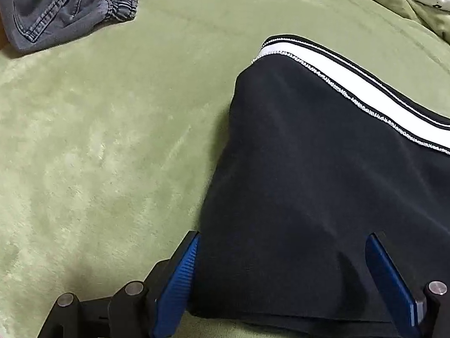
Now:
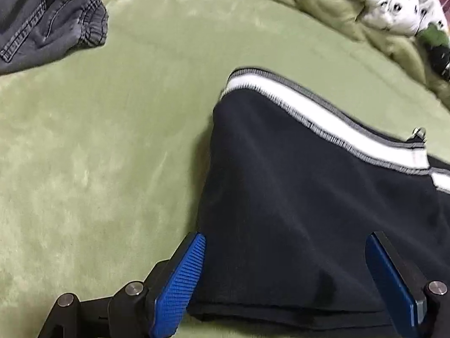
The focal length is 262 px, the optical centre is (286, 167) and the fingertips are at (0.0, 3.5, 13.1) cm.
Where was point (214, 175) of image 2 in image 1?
[228, 152]
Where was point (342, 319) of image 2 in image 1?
[365, 326]
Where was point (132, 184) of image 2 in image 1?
[148, 159]
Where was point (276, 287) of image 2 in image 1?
[289, 282]
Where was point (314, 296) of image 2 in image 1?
[334, 296]
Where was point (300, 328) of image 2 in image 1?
[317, 330]
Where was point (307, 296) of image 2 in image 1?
[326, 296]
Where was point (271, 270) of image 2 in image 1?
[286, 262]
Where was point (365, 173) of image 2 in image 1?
[409, 156]
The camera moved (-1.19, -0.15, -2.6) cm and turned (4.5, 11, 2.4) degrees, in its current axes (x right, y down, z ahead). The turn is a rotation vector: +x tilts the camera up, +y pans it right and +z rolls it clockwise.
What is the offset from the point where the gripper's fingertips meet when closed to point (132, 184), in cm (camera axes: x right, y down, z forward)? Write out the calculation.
Same point in image 1: (148, 159)
Lens distortion: too large to triangulate
Depth by eye ≈ 17.0 cm
Right of the camera ≈ -11.4 cm
Down from the camera ≈ 1.3 cm
From the fingertips = (right, down, depth) − fingertips = (-11.4, 1.3, 17.0) − (0.0, 3.5, 13.1) = (-11.4, -2.2, 3.9) cm
Between the fingers? no
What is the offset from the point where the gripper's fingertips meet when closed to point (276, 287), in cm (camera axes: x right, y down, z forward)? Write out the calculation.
Same point in image 1: (289, 282)
Lens distortion: large, but it has little effect on this depth
With the camera's turn undone = (289, 282) rotated by (-4.5, -11, -2.4) degrees = (243, 310)
Shift in x = 243 − 276 = -33 px
Pixels from centre = 243 − 286 = -43 px
Depth = (focal length × move right − pixels from centre × move ahead) ÷ shift = (262 × (-1.19) − (-43) × (-2.6)) ÷ (-33) = (-311.78 − 111.8) ÷ (-33) = -423.58 ÷ (-33) = 12.8 cm
Right of the camera ≈ -0.5 cm
Down from the camera ≈ 6.3 cm
From the fingertips = (right, down, depth) − fingertips = (-0.5, 6.3, 12.8) − (0.0, 3.5, 13.1) = (-0.5, 2.8, -0.3) cm
Between the fingers? no
